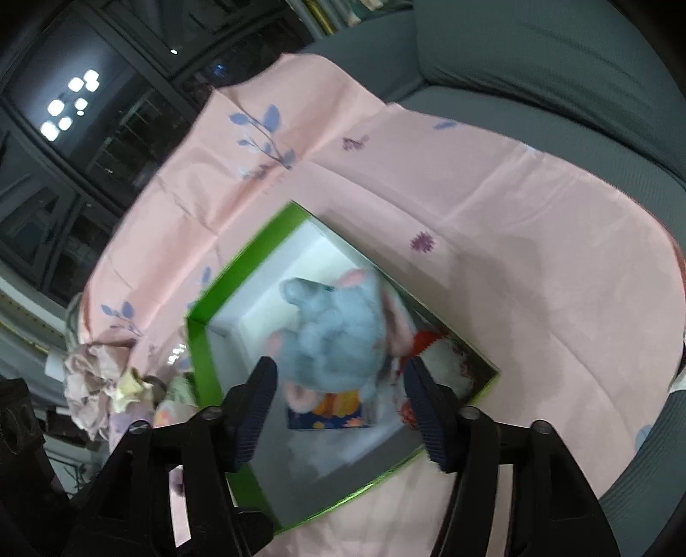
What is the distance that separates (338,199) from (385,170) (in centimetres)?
8.3

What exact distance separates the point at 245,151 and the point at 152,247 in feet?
0.987

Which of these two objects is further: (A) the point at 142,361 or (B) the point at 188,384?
(A) the point at 142,361

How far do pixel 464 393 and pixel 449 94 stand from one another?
0.581 meters

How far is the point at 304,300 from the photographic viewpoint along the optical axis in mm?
192

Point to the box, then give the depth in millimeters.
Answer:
(202,343), 278 millimeters

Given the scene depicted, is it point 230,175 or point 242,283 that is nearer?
point 242,283

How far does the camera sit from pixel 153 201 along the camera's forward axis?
18.14 inches

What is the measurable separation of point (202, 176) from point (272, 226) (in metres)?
0.333

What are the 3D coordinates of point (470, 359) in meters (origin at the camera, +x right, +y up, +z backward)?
(0.074, -0.038, -0.136)

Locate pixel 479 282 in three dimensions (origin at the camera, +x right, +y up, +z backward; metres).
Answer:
(0.123, 0.009, -0.213)

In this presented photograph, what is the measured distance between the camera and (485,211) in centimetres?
24.5

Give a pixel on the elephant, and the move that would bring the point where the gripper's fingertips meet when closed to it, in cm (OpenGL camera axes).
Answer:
[339, 330], offset (-0.2, 1.3, -3.4)

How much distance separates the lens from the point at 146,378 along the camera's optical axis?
1.104 feet

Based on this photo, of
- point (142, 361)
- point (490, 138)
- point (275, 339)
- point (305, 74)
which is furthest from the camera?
point (142, 361)

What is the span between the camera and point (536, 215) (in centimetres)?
21.4

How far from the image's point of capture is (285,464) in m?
0.211

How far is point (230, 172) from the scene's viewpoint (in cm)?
47.3

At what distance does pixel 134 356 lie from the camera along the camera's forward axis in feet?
1.653
